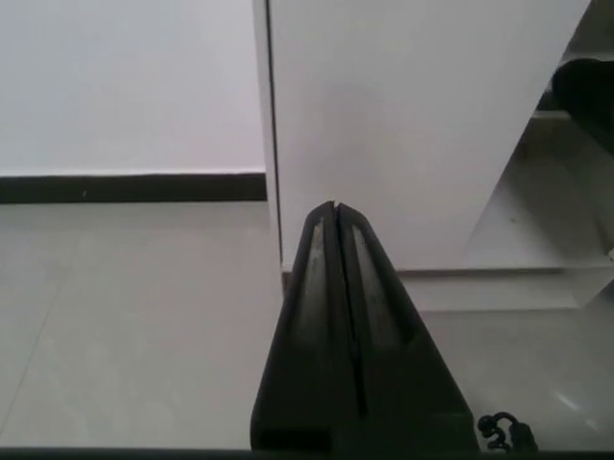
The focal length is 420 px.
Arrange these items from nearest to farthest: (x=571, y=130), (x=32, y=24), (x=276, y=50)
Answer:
(x=276, y=50)
(x=32, y=24)
(x=571, y=130)

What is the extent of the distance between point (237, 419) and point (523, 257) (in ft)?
1.639

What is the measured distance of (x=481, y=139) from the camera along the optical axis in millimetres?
443

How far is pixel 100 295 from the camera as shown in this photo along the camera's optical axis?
2.378 ft

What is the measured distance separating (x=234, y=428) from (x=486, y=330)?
45.1 centimetres

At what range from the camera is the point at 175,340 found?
0.683 metres

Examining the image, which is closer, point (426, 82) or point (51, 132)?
point (426, 82)

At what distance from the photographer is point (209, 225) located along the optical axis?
815 millimetres

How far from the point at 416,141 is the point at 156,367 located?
0.522m

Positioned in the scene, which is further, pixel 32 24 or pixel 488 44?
pixel 32 24

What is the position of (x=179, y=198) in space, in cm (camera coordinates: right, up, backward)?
(-26.1, 6.3, -84.2)

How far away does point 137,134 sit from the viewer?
0.743 meters

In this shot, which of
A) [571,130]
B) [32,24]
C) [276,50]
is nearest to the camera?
[276,50]

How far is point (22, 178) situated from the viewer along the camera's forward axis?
0.787 metres

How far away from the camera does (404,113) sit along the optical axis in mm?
413

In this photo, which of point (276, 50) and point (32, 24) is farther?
point (32, 24)

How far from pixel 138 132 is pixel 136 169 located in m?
0.085

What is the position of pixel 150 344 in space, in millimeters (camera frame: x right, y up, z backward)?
(-261, -190, -677)

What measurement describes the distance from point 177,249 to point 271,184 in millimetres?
385

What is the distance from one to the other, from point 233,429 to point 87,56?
615 mm

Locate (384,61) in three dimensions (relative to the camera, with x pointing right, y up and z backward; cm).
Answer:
(6.8, 15.0, -37.2)

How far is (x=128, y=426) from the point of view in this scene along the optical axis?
60.2 cm

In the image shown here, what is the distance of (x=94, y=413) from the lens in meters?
0.610
